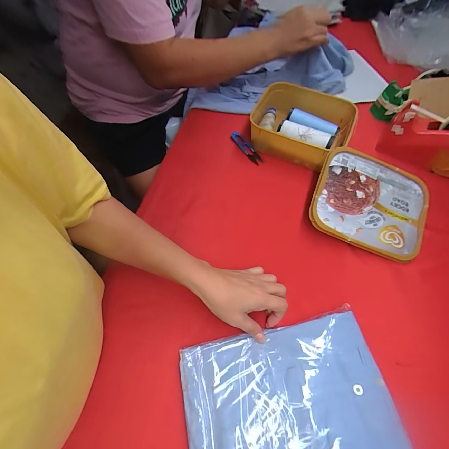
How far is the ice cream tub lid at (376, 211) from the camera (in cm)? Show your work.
Edge pixels: (316, 183), (424, 226)
Physical span ≈ 20.3 cm
Span in pixels = √((424 - 316)² + (226 - 183)²) = 116 px
Focal length ≈ 240 px
Distance from the camera = focal length × physical span / span in pixels = 240 × 20.3 / 116 = 42.0 cm
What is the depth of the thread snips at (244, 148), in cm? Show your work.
Edge pixels: (232, 132), (260, 162)
Physical span ≈ 8.9 cm
Span in pixels = √((260 - 232)² + (162 - 132)²) = 41 px
Distance from the camera = focal length × physical span / span in pixels = 240 × 8.9 / 41 = 52.1 cm
